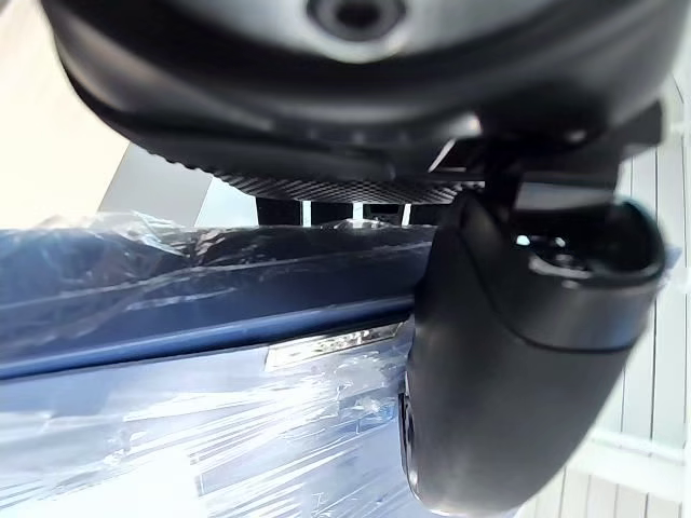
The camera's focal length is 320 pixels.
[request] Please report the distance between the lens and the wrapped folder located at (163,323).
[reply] 59mm
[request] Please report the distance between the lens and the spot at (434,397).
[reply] 62mm
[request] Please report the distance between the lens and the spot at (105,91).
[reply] 47mm
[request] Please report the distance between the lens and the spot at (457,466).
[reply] 64mm
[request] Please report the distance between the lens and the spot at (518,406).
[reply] 50mm
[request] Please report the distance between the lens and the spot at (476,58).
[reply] 40mm
